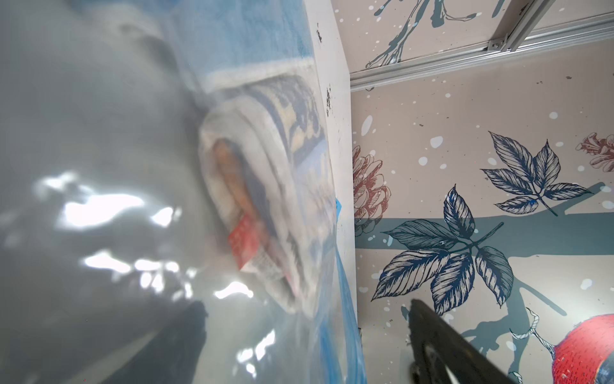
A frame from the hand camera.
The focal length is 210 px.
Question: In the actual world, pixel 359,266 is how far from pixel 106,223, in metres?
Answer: approx 0.668 m

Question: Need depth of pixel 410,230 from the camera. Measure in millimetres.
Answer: Estimated at 608 mm.

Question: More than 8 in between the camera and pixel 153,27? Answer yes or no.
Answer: No.

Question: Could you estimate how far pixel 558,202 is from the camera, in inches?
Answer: Looks like 19.3 in.

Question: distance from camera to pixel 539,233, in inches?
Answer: 19.5 in.

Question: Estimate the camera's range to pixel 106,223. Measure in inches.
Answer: Pixel 106,223 sits about 2.6 in away.

